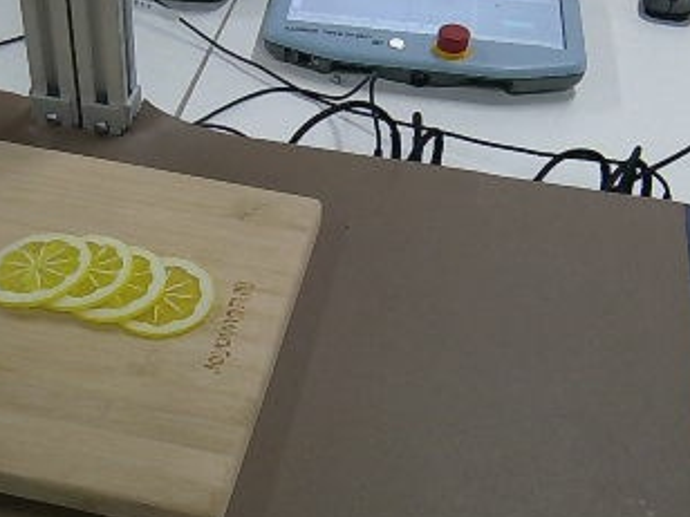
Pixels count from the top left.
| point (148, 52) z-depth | 96.8 centimetres |
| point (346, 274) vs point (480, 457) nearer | point (480, 457) |
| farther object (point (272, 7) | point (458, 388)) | point (272, 7) |
